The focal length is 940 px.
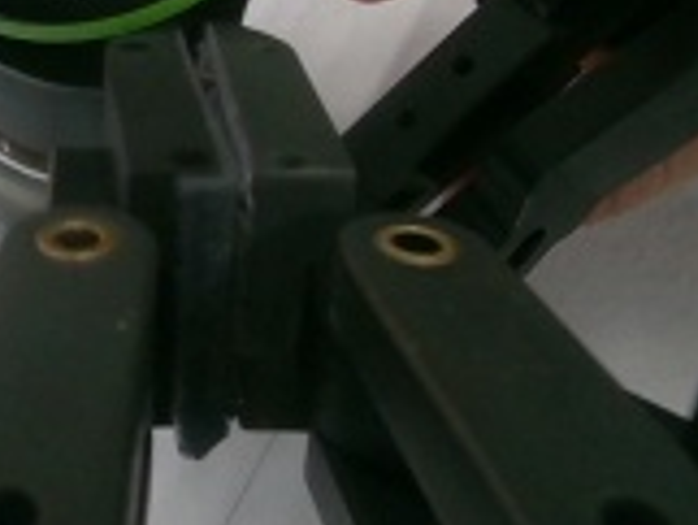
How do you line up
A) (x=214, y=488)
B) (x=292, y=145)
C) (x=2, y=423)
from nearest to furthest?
(x=2, y=423)
(x=292, y=145)
(x=214, y=488)

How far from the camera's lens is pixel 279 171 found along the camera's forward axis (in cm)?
8.2

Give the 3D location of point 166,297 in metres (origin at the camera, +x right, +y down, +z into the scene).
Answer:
(-0.017, 0.003, 0.085)

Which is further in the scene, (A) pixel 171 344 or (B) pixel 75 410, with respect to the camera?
(A) pixel 171 344

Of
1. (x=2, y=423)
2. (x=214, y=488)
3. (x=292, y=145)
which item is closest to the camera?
(x=2, y=423)

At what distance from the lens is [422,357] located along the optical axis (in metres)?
0.070

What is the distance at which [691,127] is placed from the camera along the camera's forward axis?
127 mm

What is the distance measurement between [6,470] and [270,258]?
0.036 meters

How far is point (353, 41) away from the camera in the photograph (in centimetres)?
24.1

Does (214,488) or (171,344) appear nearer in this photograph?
(171,344)

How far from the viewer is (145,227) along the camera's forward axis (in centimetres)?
8.0

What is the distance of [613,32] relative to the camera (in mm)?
128

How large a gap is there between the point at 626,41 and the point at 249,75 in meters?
0.058

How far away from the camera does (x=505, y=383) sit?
0.224ft

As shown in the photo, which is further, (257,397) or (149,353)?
(257,397)

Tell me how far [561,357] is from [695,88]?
0.199 feet

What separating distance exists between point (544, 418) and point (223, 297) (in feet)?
0.105

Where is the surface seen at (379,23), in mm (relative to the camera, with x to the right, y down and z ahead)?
(7, -61, 245)

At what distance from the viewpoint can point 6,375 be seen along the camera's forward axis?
61 millimetres

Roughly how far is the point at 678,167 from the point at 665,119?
1.25 inches

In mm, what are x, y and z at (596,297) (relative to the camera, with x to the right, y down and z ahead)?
(53, 7, 231)

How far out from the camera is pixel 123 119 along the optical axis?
0.084 m
